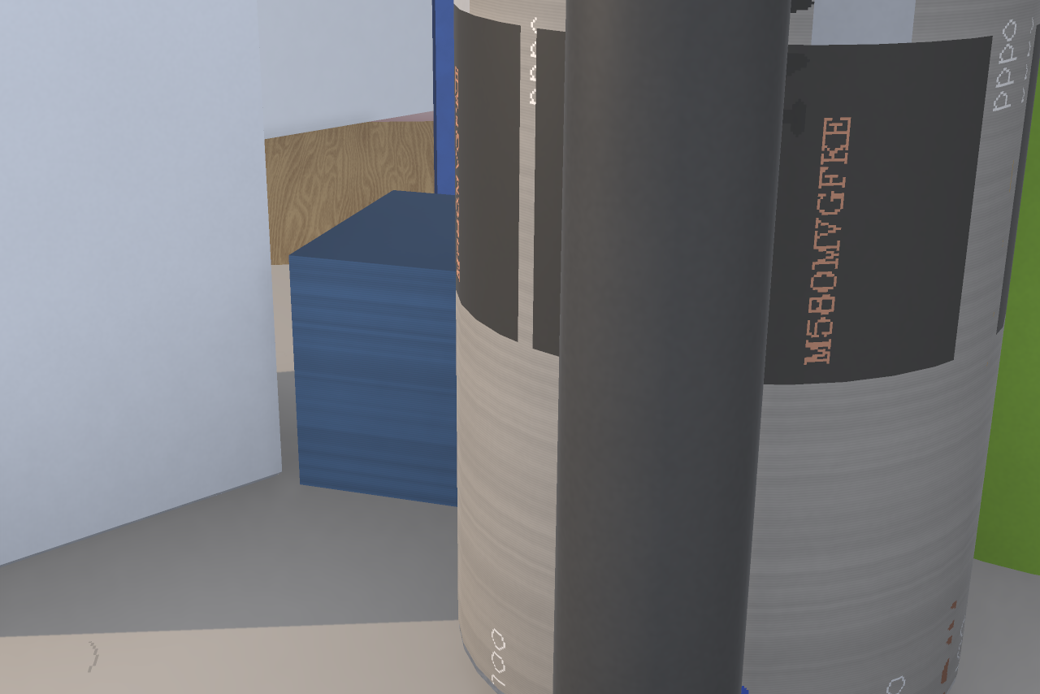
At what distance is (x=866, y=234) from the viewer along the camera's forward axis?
14.0 cm

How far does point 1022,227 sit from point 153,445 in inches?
5.26

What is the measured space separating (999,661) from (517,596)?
7.0 cm

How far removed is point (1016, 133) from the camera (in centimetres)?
14.9

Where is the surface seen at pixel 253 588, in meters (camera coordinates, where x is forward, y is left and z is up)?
(0.206, 0.039, -0.035)

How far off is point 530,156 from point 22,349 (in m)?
0.09

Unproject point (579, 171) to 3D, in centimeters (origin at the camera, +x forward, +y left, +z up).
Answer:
(11.2, -0.5, 1.4)

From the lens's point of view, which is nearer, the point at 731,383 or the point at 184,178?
the point at 731,383

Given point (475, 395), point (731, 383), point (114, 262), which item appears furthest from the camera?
point (114, 262)

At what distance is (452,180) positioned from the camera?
9.236ft

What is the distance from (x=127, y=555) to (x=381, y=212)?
7.4 cm

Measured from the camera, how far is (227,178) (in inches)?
8.64

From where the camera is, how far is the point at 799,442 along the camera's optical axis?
0.482 feet

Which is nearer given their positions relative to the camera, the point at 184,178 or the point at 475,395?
the point at 475,395

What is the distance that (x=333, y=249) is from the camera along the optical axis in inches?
9.00

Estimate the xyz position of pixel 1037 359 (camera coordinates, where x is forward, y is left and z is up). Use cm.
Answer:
(20.2, -7.3, -0.2)

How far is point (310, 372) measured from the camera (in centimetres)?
23.1

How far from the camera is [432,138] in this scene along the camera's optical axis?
14.062 ft

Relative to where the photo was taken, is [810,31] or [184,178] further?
[184,178]

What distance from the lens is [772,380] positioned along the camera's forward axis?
0.14 m

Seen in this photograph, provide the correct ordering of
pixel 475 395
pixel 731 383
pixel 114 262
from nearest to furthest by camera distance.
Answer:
pixel 731 383 < pixel 475 395 < pixel 114 262
